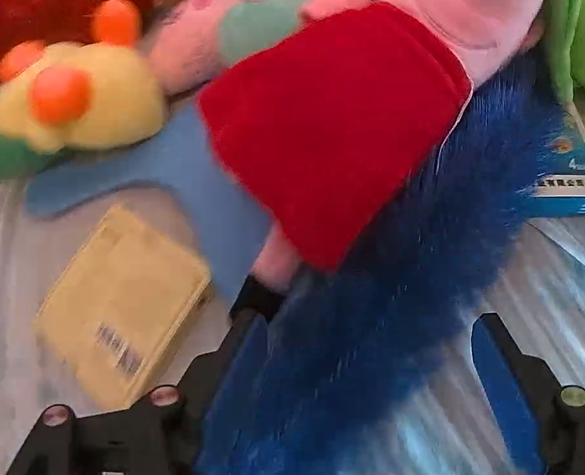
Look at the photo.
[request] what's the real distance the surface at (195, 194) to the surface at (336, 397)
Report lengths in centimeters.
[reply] around 15.8 cm
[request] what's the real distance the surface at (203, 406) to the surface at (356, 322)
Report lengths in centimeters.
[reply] around 13.2 cm
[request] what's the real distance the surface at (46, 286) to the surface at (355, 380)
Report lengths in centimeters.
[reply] around 24.8 cm
